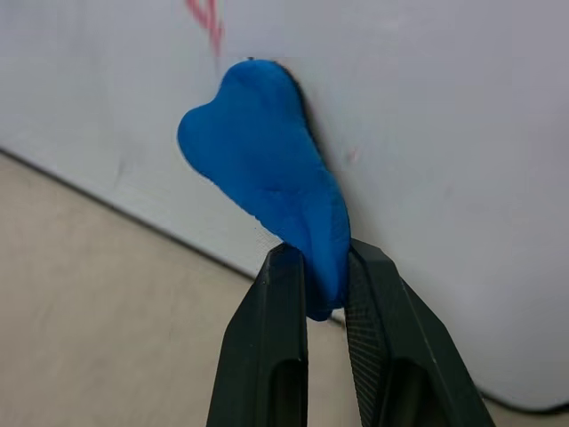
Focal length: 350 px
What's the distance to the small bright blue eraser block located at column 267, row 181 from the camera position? Approximately 9.7 cm.
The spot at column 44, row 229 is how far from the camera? Approximately 19.3 cm.
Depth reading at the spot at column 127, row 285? Approximately 18.1 cm.
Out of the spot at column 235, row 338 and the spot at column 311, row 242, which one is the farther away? The spot at column 311, row 242.
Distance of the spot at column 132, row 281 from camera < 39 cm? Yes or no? Yes.
